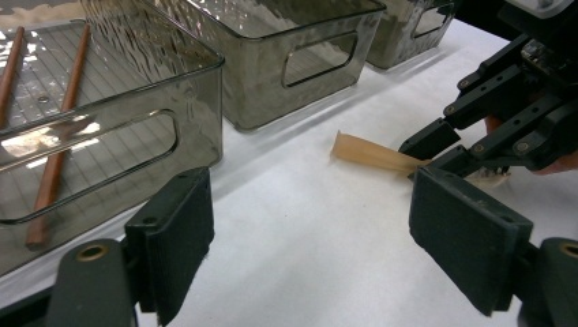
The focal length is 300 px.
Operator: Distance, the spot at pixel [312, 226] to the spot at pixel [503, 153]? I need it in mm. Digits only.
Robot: 118
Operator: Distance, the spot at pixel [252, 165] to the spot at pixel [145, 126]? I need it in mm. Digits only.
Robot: 86
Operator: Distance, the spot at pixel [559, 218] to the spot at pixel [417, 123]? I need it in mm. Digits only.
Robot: 126
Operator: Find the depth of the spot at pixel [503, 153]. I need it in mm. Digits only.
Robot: 167
